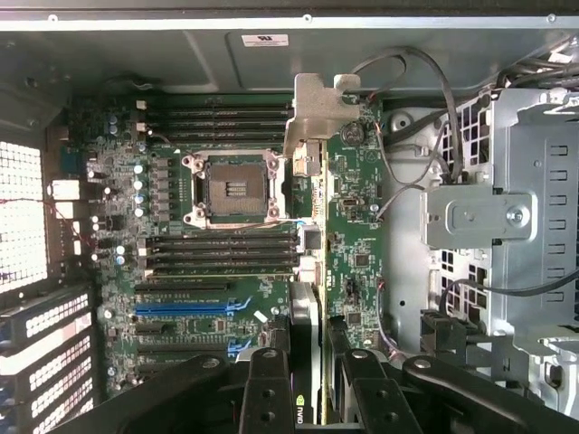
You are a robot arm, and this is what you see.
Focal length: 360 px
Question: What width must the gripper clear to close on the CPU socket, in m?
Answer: 0.085

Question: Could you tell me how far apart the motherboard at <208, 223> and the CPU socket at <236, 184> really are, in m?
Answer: 0.047

